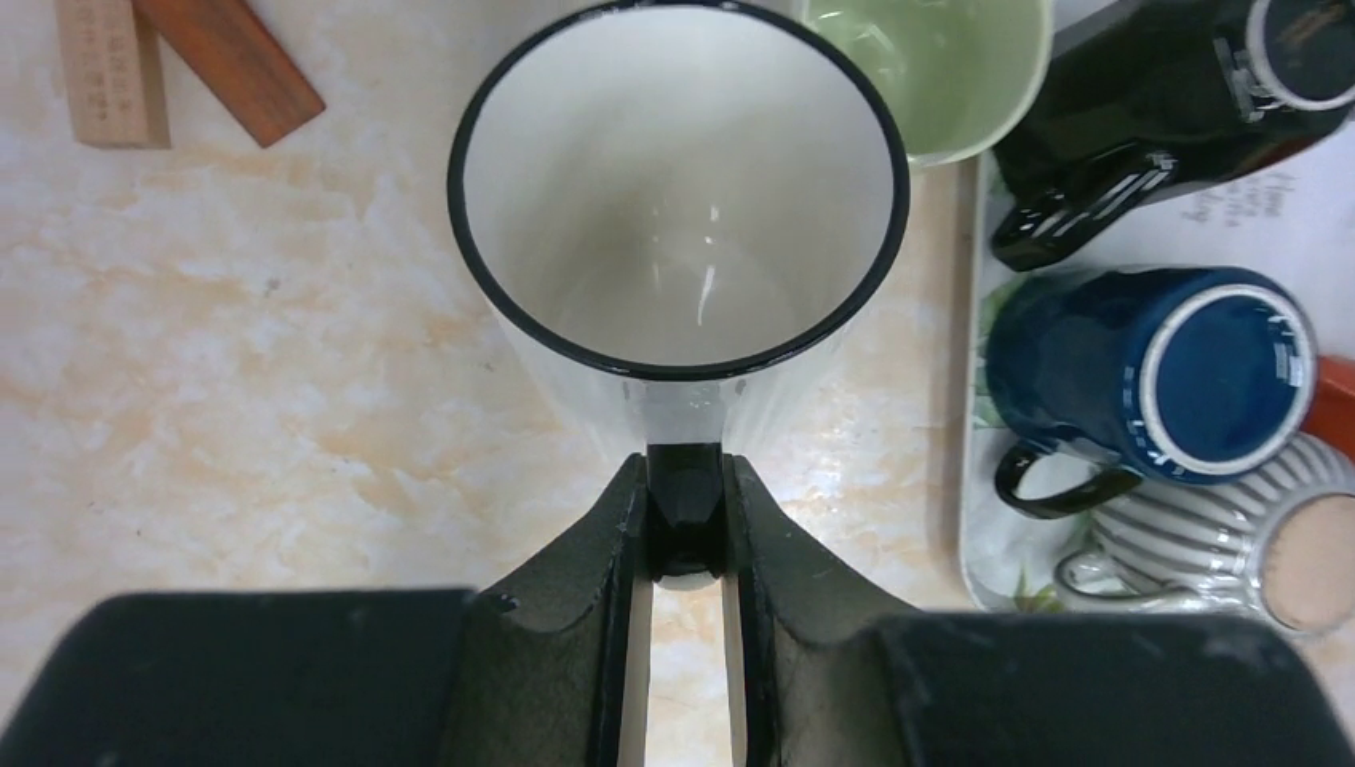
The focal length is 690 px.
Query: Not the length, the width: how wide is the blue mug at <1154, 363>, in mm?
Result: About 78 mm.
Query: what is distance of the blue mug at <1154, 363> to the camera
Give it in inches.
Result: About 9.5 in.
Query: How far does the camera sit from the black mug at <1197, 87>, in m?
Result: About 0.217 m.
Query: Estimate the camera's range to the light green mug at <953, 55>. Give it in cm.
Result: About 26.5 cm.
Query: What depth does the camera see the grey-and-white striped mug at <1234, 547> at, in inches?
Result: About 10.8 in.
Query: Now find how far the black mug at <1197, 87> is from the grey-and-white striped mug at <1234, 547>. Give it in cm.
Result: About 17.9 cm.
